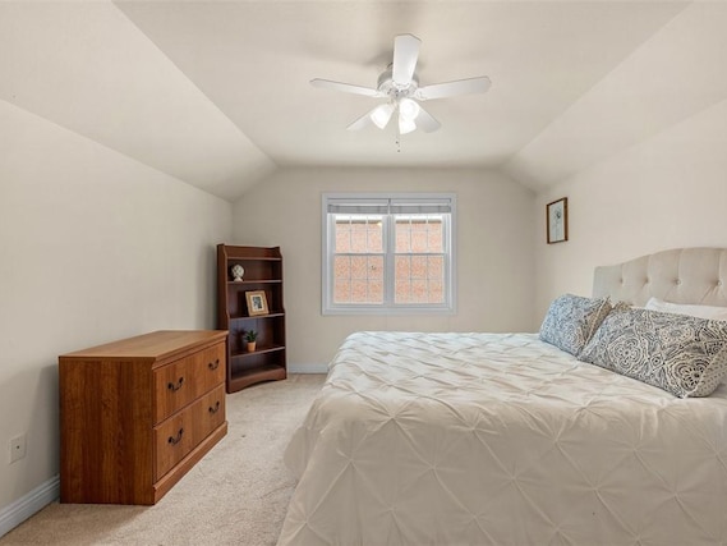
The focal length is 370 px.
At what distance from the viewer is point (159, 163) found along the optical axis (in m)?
2.98

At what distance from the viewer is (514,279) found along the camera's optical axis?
14.3ft

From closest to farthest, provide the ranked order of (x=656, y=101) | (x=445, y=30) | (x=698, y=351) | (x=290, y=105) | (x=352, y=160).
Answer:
(x=698, y=351) → (x=445, y=30) → (x=656, y=101) → (x=290, y=105) → (x=352, y=160)

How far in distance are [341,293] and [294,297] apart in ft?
1.86

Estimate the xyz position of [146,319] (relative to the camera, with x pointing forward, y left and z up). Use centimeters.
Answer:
(292, 168, -36)

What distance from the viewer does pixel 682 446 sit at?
1.28 m

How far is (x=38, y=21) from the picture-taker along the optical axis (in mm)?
1616

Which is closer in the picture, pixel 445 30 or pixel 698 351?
pixel 698 351

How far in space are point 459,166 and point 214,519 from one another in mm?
3942

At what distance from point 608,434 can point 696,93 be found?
6.61 ft

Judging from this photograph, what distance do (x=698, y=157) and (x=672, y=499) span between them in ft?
6.50

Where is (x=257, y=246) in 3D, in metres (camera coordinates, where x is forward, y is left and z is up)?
(4.40, 1.25, 0.32)

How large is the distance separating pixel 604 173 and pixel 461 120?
130 cm

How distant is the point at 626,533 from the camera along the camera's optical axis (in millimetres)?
1271

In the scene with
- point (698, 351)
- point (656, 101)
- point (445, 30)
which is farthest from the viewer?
point (656, 101)

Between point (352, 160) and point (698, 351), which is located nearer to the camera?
point (698, 351)

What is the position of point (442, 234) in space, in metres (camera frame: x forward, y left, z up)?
(4.49, -0.98, 0.47)

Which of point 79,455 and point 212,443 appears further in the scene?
point 212,443

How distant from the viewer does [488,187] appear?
436 cm

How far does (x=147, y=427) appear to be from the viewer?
1975 mm

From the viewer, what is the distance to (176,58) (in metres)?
2.12

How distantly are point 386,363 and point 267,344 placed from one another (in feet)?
8.42

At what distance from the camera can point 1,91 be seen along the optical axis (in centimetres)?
176
